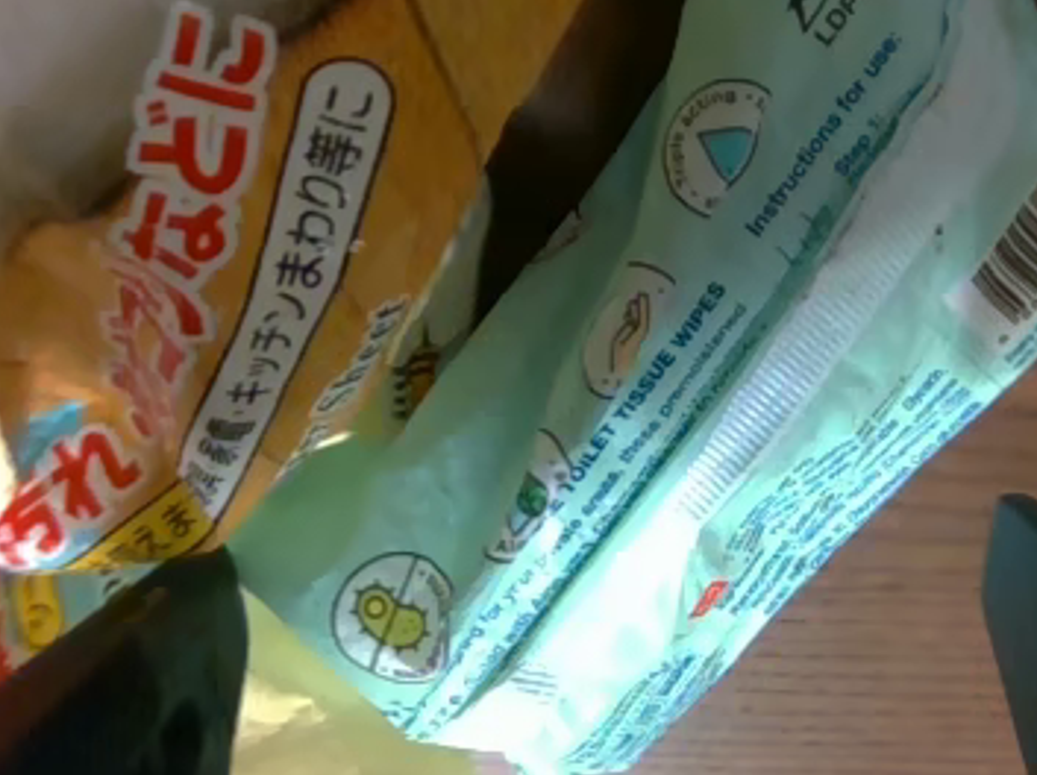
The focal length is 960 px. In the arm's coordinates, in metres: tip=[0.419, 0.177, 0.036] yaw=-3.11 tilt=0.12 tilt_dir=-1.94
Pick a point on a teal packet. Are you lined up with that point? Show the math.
Teal packet: at (700, 394)
Spot straight below the gripper: (571, 404)
Error right in the image ≈ 0.012 m
Error up in the image ≈ 0.020 m
Image right, in the arm's axes = (cos(yaw), sin(yaw)) = (cos(-3.11), sin(-3.11)) = (-1.000, -0.032)
Image up, in the arm's axes = (-sin(yaw), cos(yaw)) = (0.032, -1.000)
Move = error right × image right + error up × image up = 0.012 × (-1.000, -0.032) + 0.020 × (0.032, -1.000) = (-0.011, -0.020) m
Target = tip + move = (0.419, 0.177) + (-0.011, -0.020) = (0.408, 0.157) m
Distance to move = √((-0.011)² + (-0.020)²) = 0.023 m
Lined up (within 0.02 m)? 0.023 ≥ 0.02, so no
